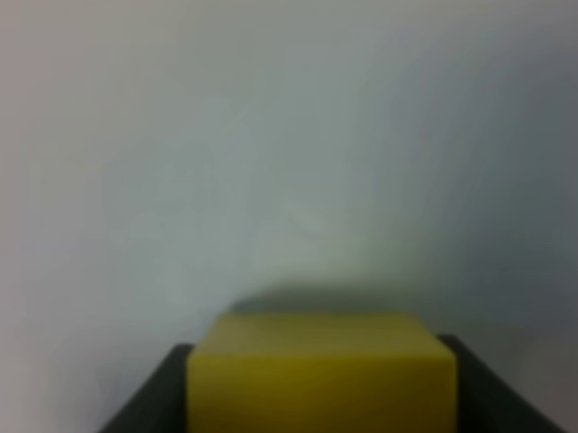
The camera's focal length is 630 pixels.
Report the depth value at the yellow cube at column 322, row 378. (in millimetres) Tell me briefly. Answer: Looking through the camera, the yellow cube at column 322, row 378 is about 91 millimetres away.
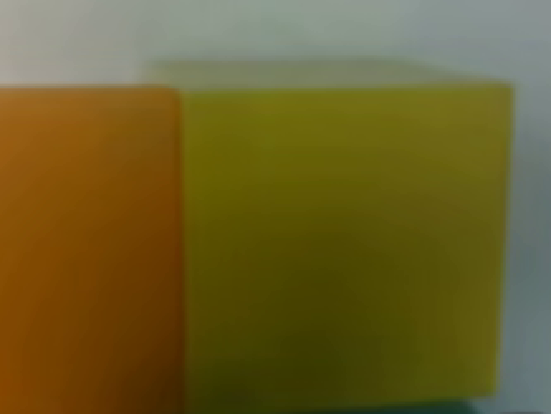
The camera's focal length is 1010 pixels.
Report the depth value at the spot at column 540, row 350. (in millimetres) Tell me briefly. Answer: Looking through the camera, the spot at column 540, row 350 is about 168 millimetres away.
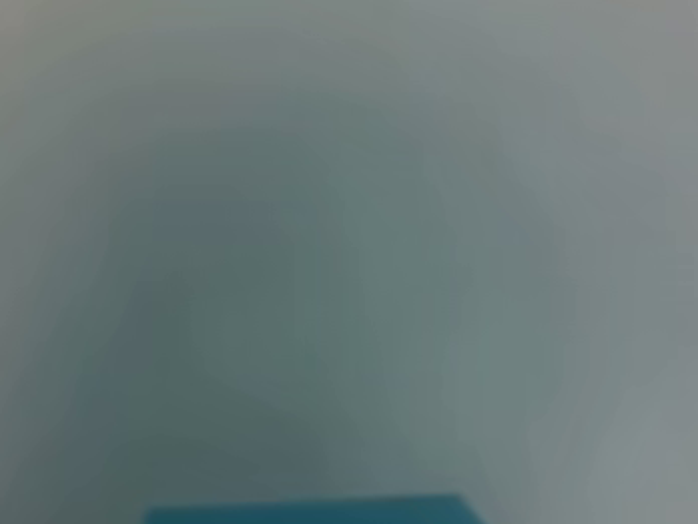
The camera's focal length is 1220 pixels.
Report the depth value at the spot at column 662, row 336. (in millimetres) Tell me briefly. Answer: Looking through the camera, the spot at column 662, row 336 is about 282 millimetres away.
